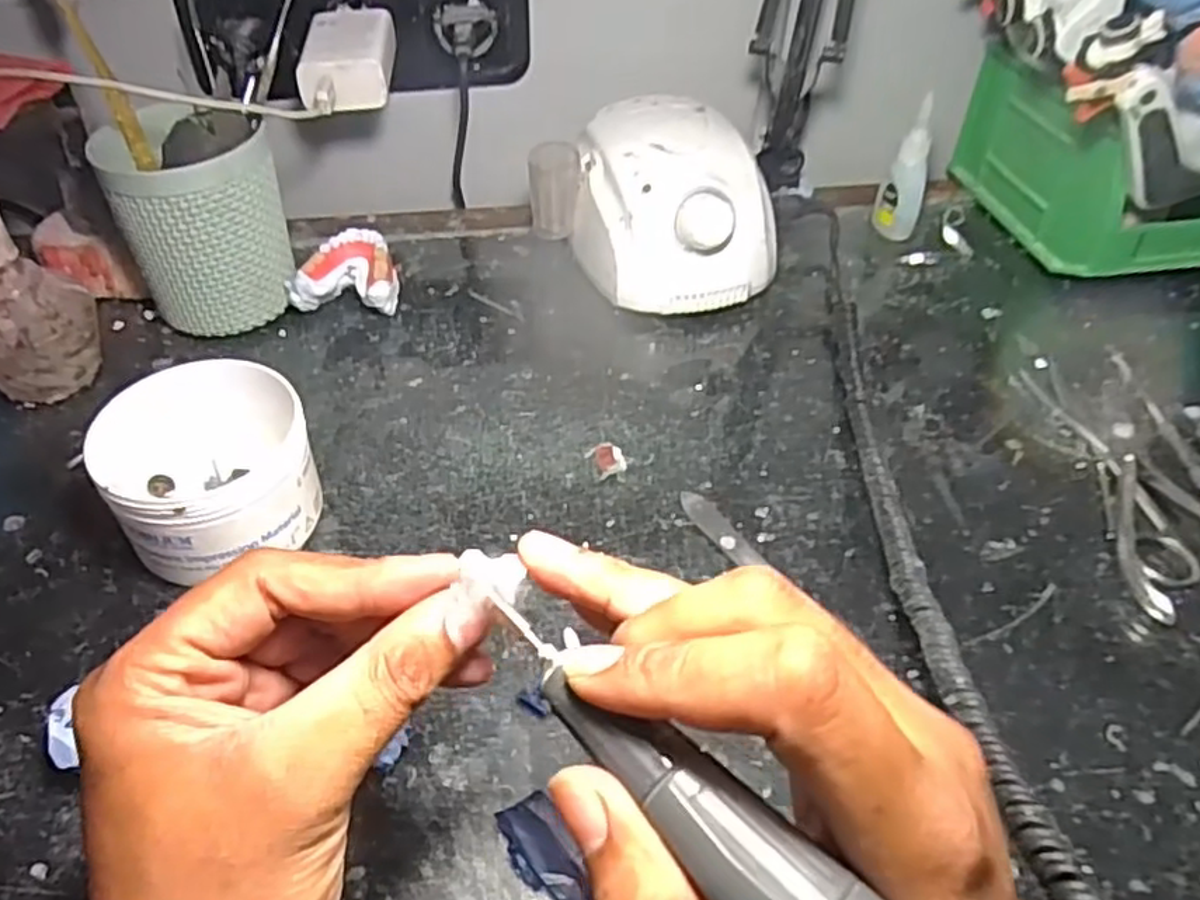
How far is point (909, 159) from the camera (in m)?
0.52
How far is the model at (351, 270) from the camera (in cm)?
52.7
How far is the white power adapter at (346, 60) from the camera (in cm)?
51.9
